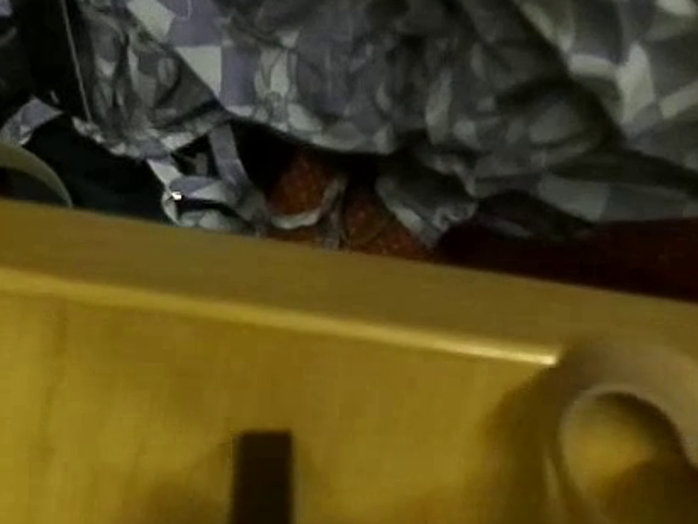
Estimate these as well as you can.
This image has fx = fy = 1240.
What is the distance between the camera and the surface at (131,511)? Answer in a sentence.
From the viewpoint of this photo, the surface at (131,511) is 16.2 cm away.
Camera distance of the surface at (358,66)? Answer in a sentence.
The range from the camera to the surface at (358,66) is 27.9 cm.
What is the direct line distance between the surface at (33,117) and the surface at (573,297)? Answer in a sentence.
The surface at (33,117) and the surface at (573,297) sit about 25.3 cm from each other.
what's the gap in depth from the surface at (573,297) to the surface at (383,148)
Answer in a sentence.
The surface at (383,148) is more remote from the camera than the surface at (573,297) by 10.8 cm.
